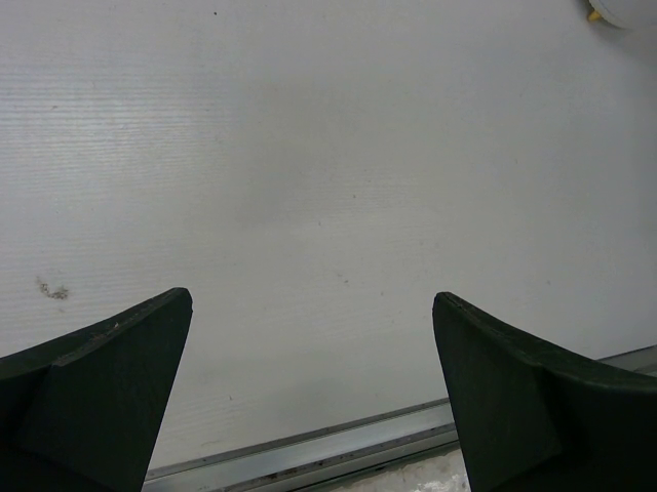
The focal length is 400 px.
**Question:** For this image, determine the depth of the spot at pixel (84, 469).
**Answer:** Around 8.5cm.

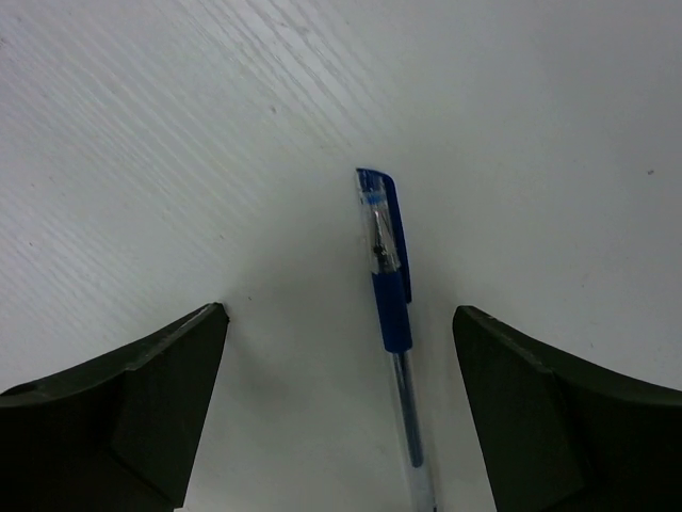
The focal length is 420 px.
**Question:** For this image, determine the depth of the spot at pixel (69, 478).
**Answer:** Around 6.8cm.

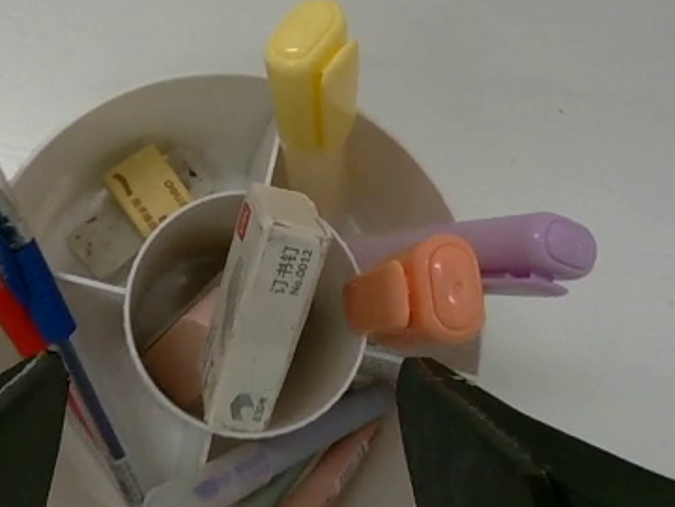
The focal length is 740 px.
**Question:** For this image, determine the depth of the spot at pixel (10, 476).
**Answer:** Around 11.1cm.

